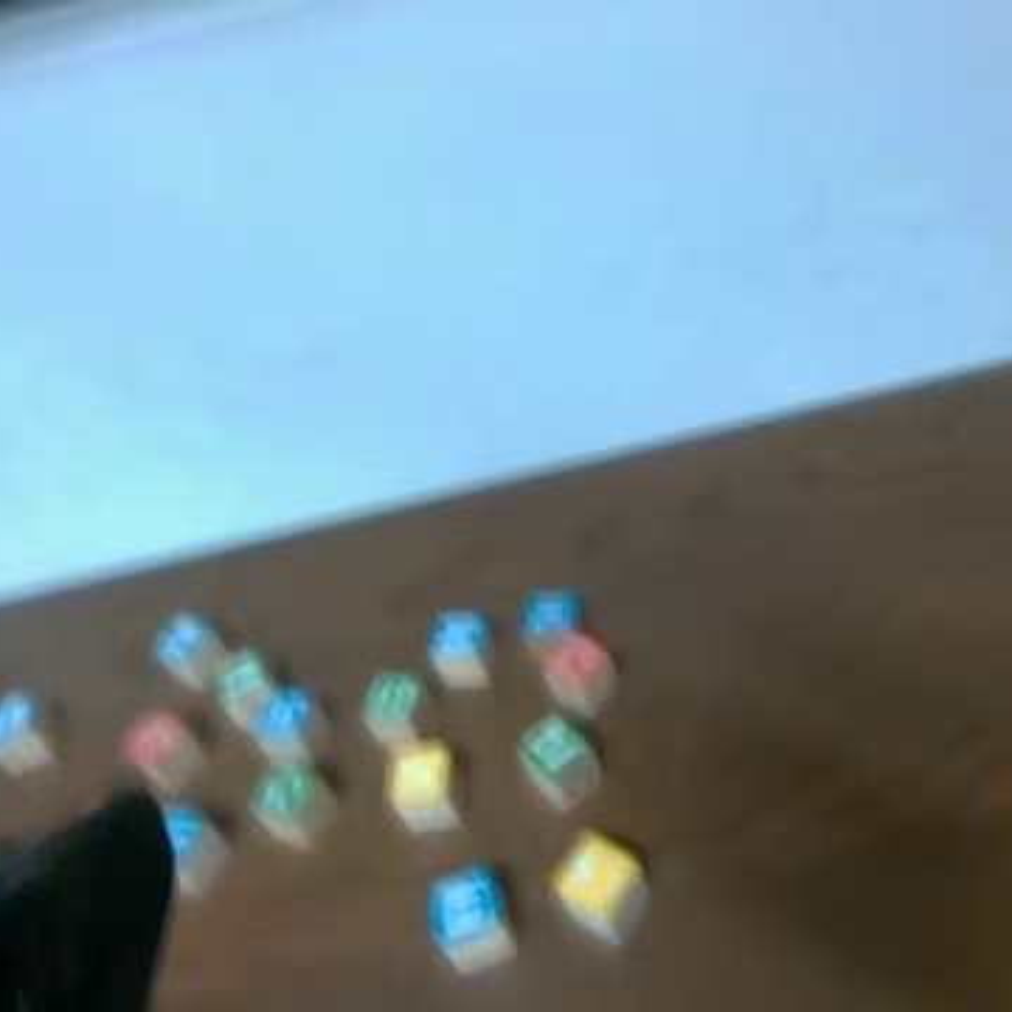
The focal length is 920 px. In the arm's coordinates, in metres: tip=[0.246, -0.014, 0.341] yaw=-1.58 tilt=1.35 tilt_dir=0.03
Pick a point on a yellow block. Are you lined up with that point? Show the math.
Yellow block: at (597, 872)
Where the gripper would land if lowered straight down: below the picture
Gap right in the picture ≈ -0.054 m
Gap up in the picture ≈ 0.184 m
Picture right, in the arm's axes = (cos(yaw), sin(yaw)) = (cos(-1.58), sin(-1.58)) = (-0.009, -1.000)
Picture up, in the arm's axes = (-sin(yaw), cos(yaw)) = (1.000, -0.009)
Move = gap right · picture right + gap up · picture up = -0.054 · (-0.009, -1.000) + 0.184 · (1.000, -0.009) = (0.184, 0.052) m
New position = tip + move = (0.246, -0.014) + (0.184, 0.052) = (0.430, 0.038) m
Length of the move = √(0.184² + 0.052²) = 0.191 m
Lined up (within 0.02 m)? 0.191 ≥ 0.02, so no
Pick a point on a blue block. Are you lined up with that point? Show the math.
Blue block: at (468, 895)
Where the gripper would land if lowered straight down: below the picture
Gap right in the picture ≈ -0.117 m
Gap up in the picture ≈ 0.177 m
Picture right, in the arm's axes = (cos(yaw), sin(yaw)) = (cos(-1.58), sin(-1.58)) = (-0.009, -1.000)
Picture up, in the arm's axes = (-sin(yaw), cos(yaw)) = (1.000, -0.009)
Move = gap right · picture right + gap up · picture up = -0.117 · (-0.009, -1.000) + 0.177 · (1.000, -0.009) = (0.178, 0.115) m
New position = tip + move = (0.246, -0.014) + (0.178, 0.115) = (0.424, 0.101) m
Length of the move = √(0.178² + 0.115²) = 0.212 m
Lined up (within 0.02 m)? 0.212 ≥ 0.02, so no
